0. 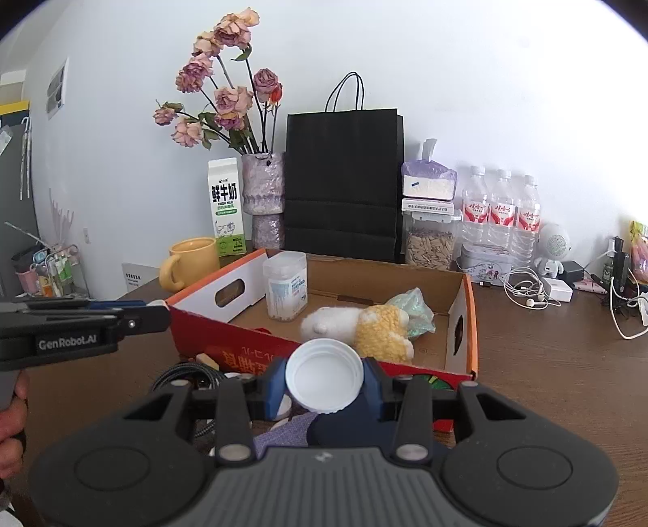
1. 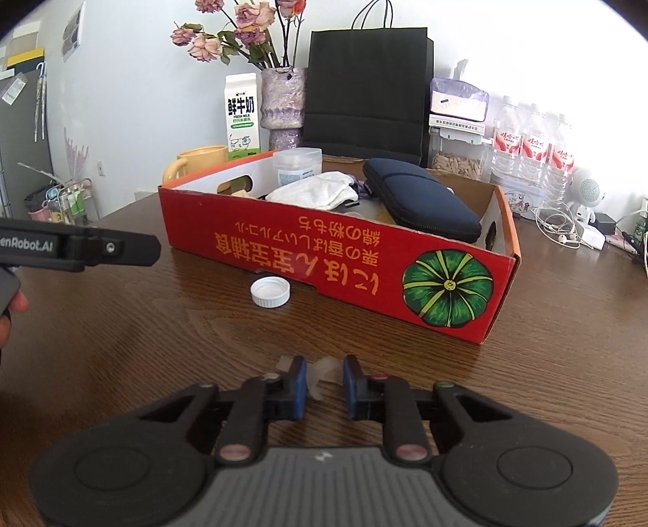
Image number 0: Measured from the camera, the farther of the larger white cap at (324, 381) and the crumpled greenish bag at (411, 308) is the crumpled greenish bag.
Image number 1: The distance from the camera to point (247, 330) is 8.1 in.
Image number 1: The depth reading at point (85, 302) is 8.8 in.
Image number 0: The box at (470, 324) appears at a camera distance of 10.8 in.
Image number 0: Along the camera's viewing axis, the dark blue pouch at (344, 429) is 7.6 in out.
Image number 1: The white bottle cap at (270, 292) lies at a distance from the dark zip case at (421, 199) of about 5.2 in.
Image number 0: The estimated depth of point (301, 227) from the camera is 26.5 in.
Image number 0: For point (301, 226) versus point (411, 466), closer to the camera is point (411, 466).
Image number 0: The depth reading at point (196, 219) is 36.3 in.
